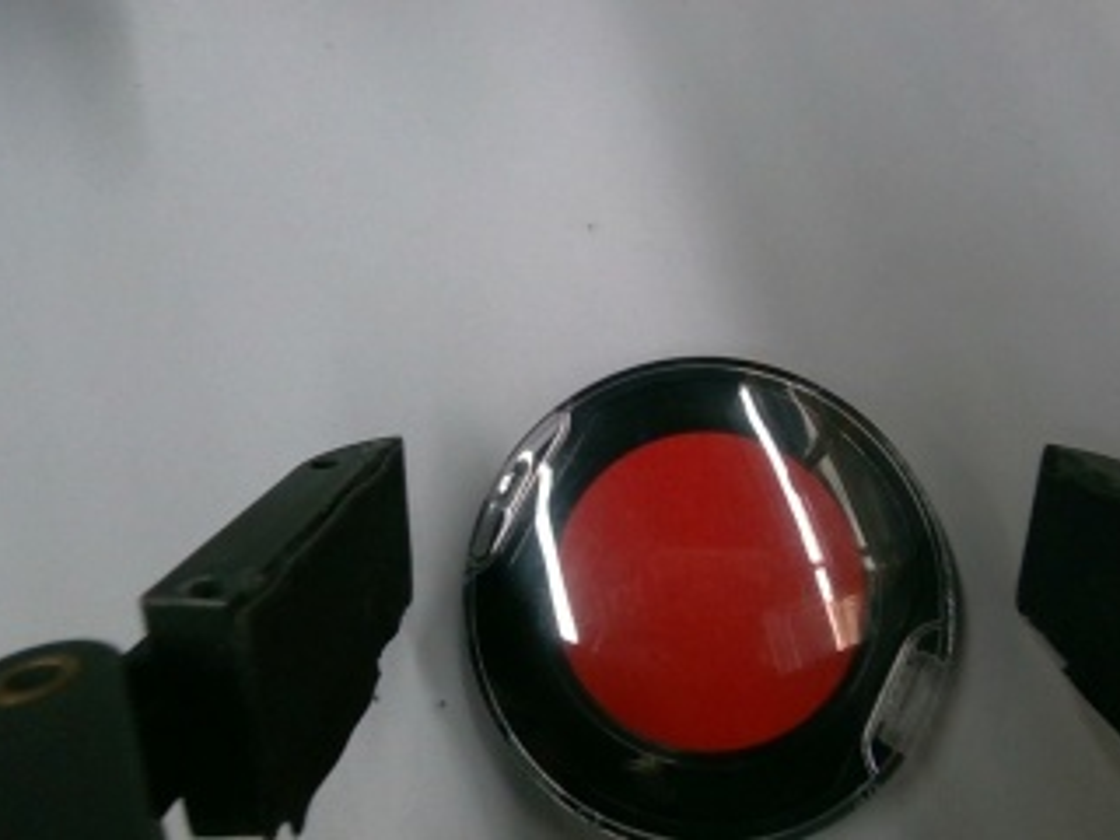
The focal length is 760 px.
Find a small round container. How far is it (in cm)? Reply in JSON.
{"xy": [708, 582], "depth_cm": 9.9}
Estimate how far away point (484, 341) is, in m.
0.117
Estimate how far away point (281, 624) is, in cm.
6.1
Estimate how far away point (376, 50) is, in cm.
13.2
